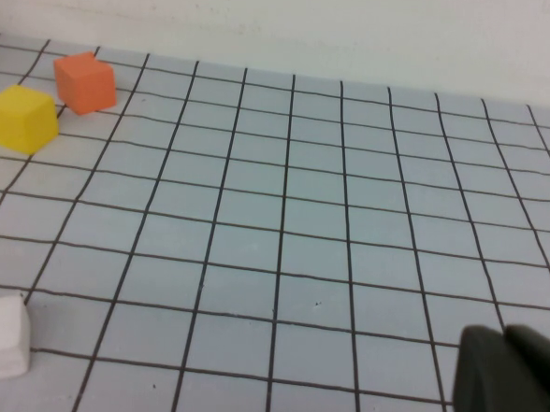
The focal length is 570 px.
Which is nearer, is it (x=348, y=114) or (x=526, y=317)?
(x=526, y=317)

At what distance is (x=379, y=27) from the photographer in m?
0.556

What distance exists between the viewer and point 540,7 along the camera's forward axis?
53.9 centimetres

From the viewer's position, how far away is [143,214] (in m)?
0.404

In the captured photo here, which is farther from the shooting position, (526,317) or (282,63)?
(282,63)

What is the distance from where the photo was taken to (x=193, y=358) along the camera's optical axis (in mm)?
322

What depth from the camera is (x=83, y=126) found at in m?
0.473

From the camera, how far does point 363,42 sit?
0.567 m

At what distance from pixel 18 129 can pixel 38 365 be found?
19.6 cm

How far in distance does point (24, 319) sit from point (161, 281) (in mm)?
84

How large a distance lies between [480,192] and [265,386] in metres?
0.268

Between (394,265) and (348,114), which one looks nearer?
(394,265)

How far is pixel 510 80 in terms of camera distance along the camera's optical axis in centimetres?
58.9

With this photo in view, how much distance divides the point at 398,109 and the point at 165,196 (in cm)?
26.6

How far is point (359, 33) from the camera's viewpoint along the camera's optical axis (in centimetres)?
56.1

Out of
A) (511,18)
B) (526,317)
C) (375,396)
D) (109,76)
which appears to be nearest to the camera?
(375,396)

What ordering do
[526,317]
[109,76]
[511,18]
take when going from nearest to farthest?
1. [526,317]
2. [109,76]
3. [511,18]

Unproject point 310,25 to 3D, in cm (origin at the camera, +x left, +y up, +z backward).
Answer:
(-3.4, 17.6, -55.8)

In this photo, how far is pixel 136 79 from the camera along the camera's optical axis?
1.770 ft

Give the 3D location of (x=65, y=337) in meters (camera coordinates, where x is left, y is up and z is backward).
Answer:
(0.118, -0.074, -0.321)

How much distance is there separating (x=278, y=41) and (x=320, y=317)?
31.7 centimetres

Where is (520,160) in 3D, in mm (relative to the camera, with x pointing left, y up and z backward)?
(-227, 42, -529)

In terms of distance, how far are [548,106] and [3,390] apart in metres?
0.570
